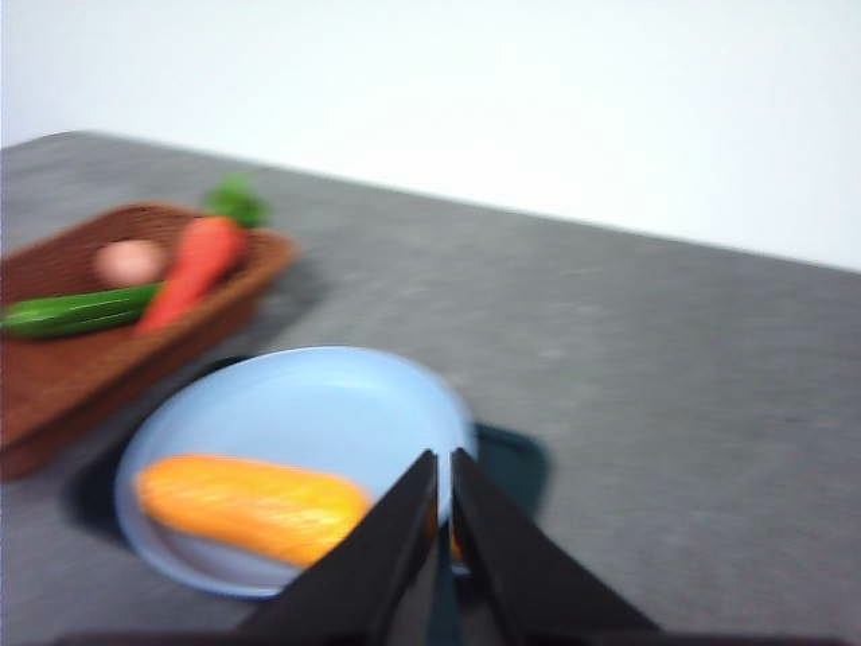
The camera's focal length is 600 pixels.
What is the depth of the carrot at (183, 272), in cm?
49.6
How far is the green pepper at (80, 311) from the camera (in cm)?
47.0
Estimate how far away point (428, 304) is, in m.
0.571
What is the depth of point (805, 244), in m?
0.664
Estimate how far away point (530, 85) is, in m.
0.672
